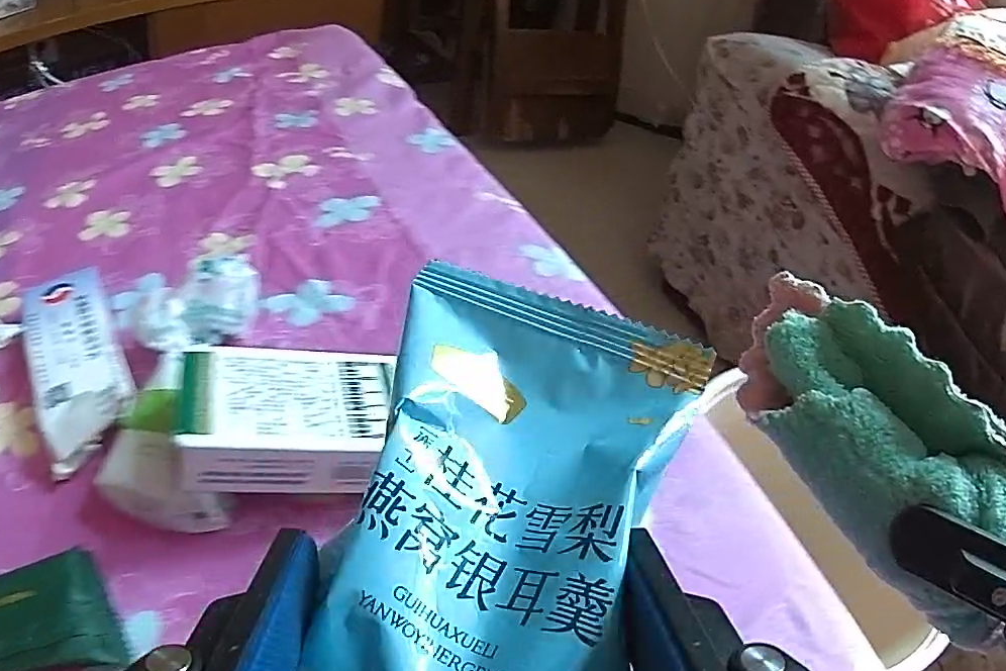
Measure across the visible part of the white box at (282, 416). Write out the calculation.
True size ≈ 5.4 cm
Edges: (278, 493), (287, 350)
Size in the image = sqrt((287 - 278)^2 + (493 - 350)^2) = 143 px
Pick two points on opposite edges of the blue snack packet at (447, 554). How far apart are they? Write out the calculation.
True size ≈ 5.0 cm
Edges: (351, 522), (624, 614)
Size in the image = sqrt((624 - 351)^2 + (614 - 522)^2) = 288 px
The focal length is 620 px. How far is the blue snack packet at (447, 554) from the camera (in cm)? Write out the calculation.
Distance = focal length * true size / size in the image = 620 * 5.0 / 288 = 10.8 cm
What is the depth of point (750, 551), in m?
0.24
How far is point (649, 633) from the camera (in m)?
0.09
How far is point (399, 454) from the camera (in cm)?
11.3
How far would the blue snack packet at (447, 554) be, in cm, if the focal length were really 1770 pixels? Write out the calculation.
Distance = focal length * true size / size in the image = 1770 * 5.0 / 288 = 30.7 cm
